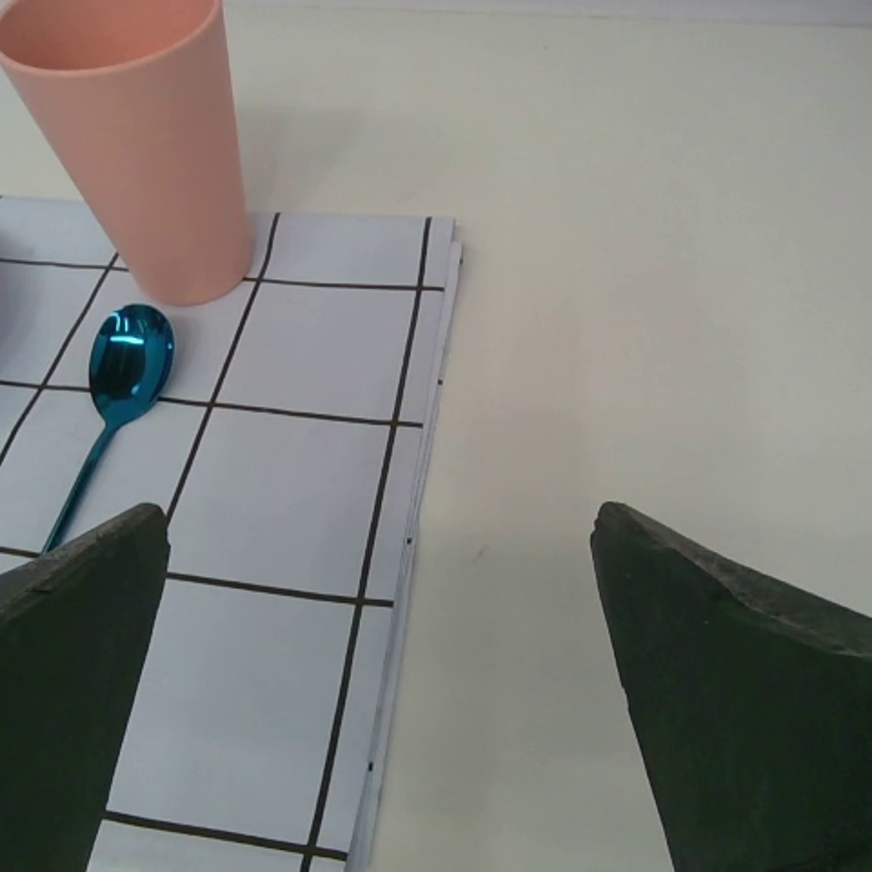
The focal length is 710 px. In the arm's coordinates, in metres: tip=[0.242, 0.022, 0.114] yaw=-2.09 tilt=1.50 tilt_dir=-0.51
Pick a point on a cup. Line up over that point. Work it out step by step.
Cup: at (120, 80)
Going straight down, the gripper lands at: (402, 678)
Gap right in the image ≈ -0.091 m
Gap up in the image ≈ 0.173 m
Image right, in the arm's axes = (cos(yaw), sin(yaw)) = (cos(-2.09), sin(-2.09)) = (-0.496, -0.868)
Image up, in the arm's axes = (-sin(yaw), cos(yaw)) = (0.868, -0.496)
Move = gap right * image right + gap up * image up = -0.091 * (-0.496, -0.868) + 0.173 * (0.868, -0.496) = (0.195, -0.007) m
Target = tip + move = (0.242, 0.022) + (0.195, -0.007) = (0.437, 0.015) m
Distance to move = sqrt(0.195^2 + (-0.007)^2) = 0.195 m
Already lined up (within 0.02 m)? 0.195 >= 0.02, so no
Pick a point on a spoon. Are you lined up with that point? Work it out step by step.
Spoon: at (133, 349)
Going straight down, the gripper lands at: (402, 678)
Gap right in the image ≈ -0.114 m
Gap up in the image ≈ 0.134 m
Image right, in the arm's axes = (cos(yaw), sin(yaw)) = (cos(-2.09), sin(-2.09)) = (-0.496, -0.868)
Image up, in the arm's axes = (-sin(yaw), cos(yaw)) = (0.868, -0.496)
Move = gap right * image right + gap up * image up = -0.114 * (-0.496, -0.868) + 0.134 * (0.868, -0.496) = (0.173, 0.032) m
Target = tip + move = (0.242, 0.022) + (0.173, 0.032) = (0.415, 0.054) m
Distance to move = sqrt(0.173^2 + 0.032^2) = 0.176 m
Lined up (within 0.02 m)? 0.176 >= 0.02, so no
